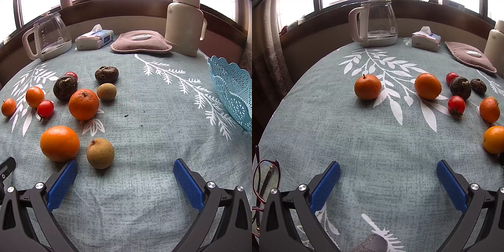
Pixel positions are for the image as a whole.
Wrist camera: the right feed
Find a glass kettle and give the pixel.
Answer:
(377, 23)

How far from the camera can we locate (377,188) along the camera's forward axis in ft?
0.32

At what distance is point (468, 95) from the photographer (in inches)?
5.84

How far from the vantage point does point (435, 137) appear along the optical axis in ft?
0.41

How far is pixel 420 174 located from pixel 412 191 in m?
0.02

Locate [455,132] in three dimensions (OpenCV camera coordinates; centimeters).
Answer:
(9.6, 0.7, 12.7)

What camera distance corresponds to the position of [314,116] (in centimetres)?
15.9

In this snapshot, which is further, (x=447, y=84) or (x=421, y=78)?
(x=447, y=84)

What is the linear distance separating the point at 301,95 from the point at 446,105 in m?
0.26

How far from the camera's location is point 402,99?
0.549 feet

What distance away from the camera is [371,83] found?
0.503 feet

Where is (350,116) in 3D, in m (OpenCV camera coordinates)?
(-0.036, -0.013, 0.154)

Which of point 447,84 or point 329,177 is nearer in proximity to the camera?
point 329,177

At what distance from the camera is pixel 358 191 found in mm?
97

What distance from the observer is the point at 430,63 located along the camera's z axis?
0.786 ft

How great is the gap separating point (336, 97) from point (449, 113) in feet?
0.57

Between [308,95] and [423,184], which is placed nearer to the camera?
[423,184]

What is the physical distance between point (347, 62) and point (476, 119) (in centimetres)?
29.9
